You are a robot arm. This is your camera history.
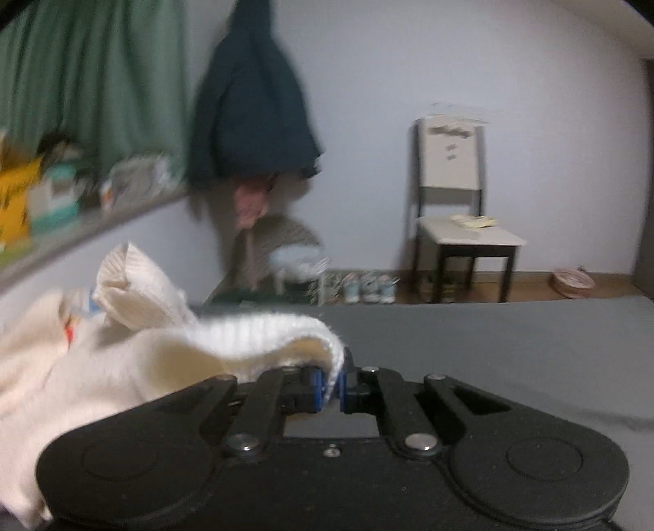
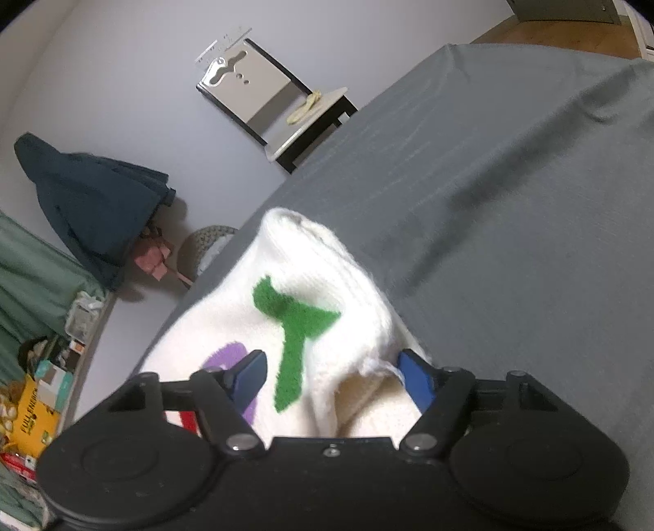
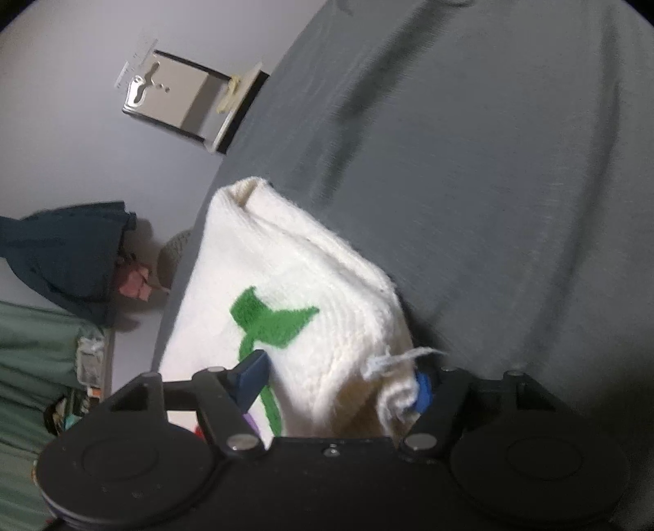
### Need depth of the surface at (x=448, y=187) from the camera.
about 0.4 ft

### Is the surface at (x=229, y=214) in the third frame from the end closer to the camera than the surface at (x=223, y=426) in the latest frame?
no

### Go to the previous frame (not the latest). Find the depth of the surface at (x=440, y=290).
about 0.6 ft

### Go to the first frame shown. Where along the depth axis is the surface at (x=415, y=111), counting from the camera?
about 4.3 ft

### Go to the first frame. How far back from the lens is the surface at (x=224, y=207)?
about 4.9 ft

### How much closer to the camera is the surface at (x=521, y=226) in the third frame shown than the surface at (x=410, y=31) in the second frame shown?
3.8 ft

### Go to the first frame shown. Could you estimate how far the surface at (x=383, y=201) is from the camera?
about 5.0 ft

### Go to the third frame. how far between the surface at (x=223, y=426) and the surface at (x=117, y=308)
about 5.9 ft

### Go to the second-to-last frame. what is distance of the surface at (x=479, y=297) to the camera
about 0.5 ft

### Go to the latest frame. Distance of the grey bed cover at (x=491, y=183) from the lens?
about 0.4 ft

